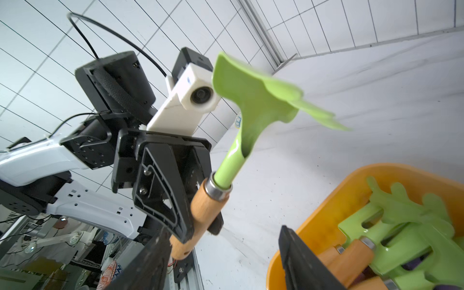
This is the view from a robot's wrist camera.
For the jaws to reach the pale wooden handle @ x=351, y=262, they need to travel 14.9 centimetres to the right, 11.6 centimetres down and 5.4 centimetres forward.
